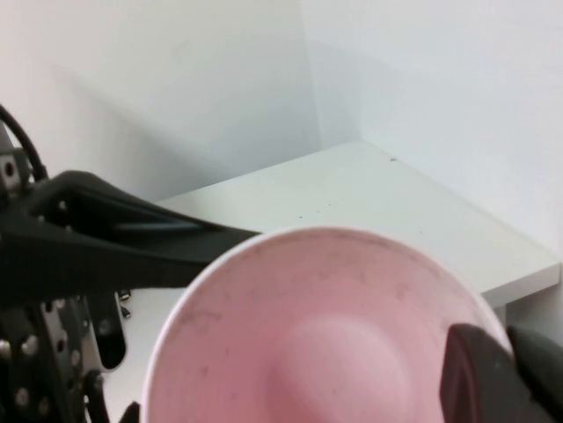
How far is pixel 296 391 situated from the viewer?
0.173 metres

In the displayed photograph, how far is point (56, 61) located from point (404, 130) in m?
0.565

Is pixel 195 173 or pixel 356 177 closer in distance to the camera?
pixel 356 177

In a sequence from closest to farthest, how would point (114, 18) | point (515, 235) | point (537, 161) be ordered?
point (537, 161)
point (515, 235)
point (114, 18)

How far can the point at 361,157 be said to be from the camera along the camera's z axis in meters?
0.932

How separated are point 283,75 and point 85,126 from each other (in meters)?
0.369

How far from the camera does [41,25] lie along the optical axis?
0.838 meters

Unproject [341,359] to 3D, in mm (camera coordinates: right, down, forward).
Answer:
(21, 45, 170)

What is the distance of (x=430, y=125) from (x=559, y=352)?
26.78 inches

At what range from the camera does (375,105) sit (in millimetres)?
863

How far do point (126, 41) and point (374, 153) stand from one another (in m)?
0.459

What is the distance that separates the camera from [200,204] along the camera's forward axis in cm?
92.3

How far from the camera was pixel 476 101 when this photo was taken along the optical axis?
2.080 feet

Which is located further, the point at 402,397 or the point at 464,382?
the point at 402,397

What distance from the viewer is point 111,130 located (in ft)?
3.083

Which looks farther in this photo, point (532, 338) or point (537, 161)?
point (537, 161)

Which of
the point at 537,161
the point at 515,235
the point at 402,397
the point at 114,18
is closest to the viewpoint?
the point at 402,397

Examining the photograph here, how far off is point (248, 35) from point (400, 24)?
0.322 metres

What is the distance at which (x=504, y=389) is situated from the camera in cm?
8.7

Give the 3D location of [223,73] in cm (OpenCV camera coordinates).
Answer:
(-9.3, -26.1, 96.3)

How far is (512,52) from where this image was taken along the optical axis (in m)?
0.553

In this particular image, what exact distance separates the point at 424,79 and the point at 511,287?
0.988 ft

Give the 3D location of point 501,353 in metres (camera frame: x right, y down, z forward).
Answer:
(0.042, 0.025, 0.099)
